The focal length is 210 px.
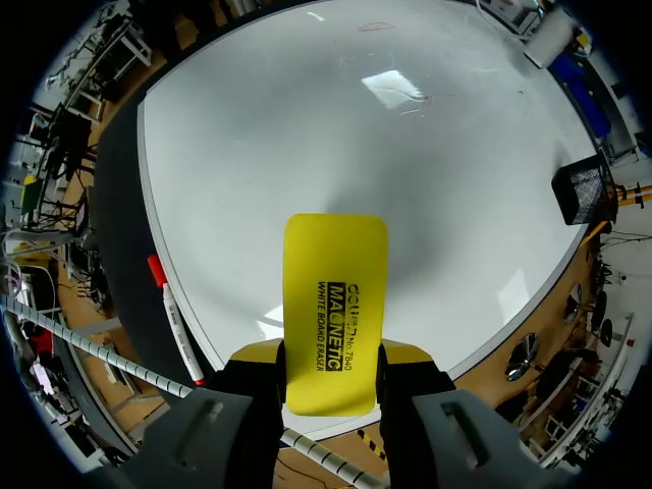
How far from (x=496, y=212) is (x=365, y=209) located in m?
0.142

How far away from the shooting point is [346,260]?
91 millimetres

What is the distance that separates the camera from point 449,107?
174mm

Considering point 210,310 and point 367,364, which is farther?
point 210,310

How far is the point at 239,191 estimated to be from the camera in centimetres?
18.1

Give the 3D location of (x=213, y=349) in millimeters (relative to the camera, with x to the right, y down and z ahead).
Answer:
(-122, 104, 181)

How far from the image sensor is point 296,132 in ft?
0.591

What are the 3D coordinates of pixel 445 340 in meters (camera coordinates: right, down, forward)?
(0.110, 0.088, 0.173)

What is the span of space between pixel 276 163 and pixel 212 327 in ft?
0.560

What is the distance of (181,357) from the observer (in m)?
0.179

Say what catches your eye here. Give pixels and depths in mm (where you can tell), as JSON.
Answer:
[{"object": "eraser", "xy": [334, 310], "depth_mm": 89}, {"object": "holder", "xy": [586, 188]}]

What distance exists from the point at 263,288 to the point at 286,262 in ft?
0.335

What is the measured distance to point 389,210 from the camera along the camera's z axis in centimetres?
17.6

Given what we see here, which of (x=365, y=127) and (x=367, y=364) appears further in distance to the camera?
(x=365, y=127)

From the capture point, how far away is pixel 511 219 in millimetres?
170

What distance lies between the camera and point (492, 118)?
0.171 m

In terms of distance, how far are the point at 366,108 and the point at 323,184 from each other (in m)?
0.094

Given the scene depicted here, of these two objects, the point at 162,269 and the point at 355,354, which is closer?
the point at 355,354
